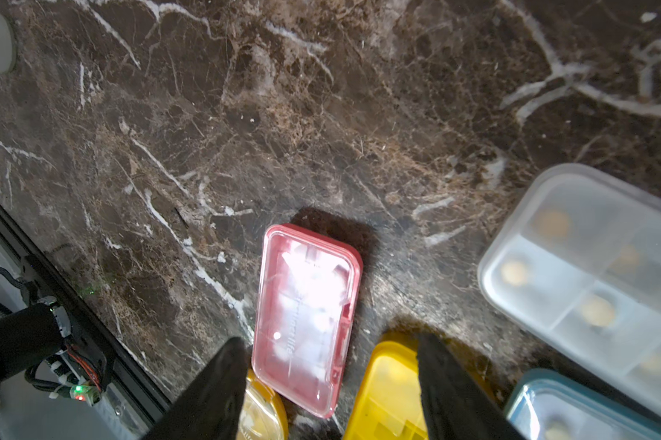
Query: vertically in the picture, does the red box near x=307, y=319 go down or up to reach the yellow box near x=389, y=394?
Result: Down
Query: Which side of the yellow box near x=389, y=394 are the gripper jaws on in the image, right or left?
Result: Left
Query: Horizontally, is the gripper to the left or right of the red box near x=307, y=319 in the frame?
Result: Right
Query: Will the fingertips stop short of the yellow box near x=389, y=394 if the gripper is pushed forward 0.023 metres? True or false?
Result: True
